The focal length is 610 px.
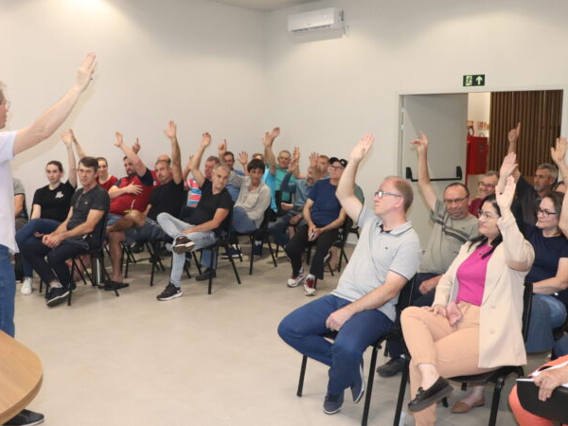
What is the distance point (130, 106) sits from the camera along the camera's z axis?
320 inches

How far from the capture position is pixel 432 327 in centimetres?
307

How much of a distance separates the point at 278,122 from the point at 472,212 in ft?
15.0

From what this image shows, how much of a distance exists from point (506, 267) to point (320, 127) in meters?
6.18

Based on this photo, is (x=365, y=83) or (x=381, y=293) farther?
(x=365, y=83)

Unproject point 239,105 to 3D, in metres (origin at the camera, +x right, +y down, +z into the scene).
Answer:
(-0.67, -1.64, 9.39)

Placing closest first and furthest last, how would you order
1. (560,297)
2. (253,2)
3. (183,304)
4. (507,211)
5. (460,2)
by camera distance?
1. (507,211)
2. (560,297)
3. (183,304)
4. (460,2)
5. (253,2)

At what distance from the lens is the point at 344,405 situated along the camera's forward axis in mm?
3524

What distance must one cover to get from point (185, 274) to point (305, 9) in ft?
14.6

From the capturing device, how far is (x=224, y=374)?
4015 mm

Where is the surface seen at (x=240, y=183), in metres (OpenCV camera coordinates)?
(-0.51, -0.36, 7.34)

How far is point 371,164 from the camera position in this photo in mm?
8270

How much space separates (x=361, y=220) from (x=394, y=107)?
458cm

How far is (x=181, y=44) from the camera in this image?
340 inches

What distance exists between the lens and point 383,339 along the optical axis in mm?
3314

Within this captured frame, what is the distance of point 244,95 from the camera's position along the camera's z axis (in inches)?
371

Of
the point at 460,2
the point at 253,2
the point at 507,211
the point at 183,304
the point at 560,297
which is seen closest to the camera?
the point at 507,211

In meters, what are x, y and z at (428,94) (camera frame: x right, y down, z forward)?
(1.83, -1.51, 7.72)

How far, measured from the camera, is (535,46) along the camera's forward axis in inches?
256

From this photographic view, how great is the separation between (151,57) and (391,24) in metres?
3.21

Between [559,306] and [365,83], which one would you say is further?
[365,83]

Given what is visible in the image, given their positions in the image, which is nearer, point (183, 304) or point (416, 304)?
point (416, 304)

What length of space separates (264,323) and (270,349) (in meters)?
0.61
